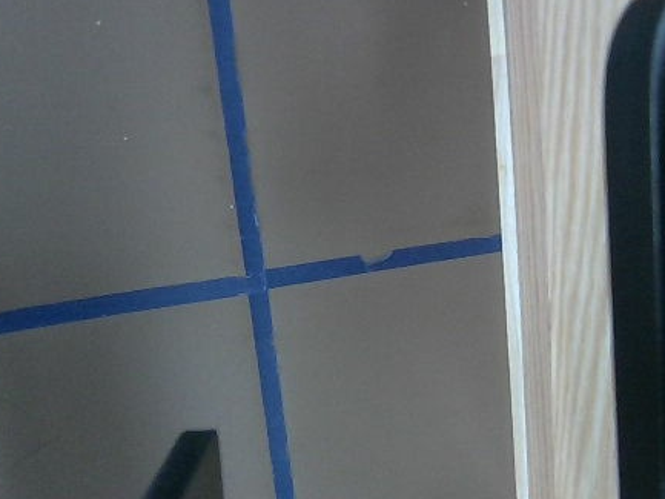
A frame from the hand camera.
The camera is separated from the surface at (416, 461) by 37.6 cm.
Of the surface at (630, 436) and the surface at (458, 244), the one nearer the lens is the surface at (630, 436).
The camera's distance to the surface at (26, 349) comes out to 31.8 cm.
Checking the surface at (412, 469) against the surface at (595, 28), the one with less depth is the surface at (595, 28).
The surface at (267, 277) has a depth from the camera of 33.9 cm.
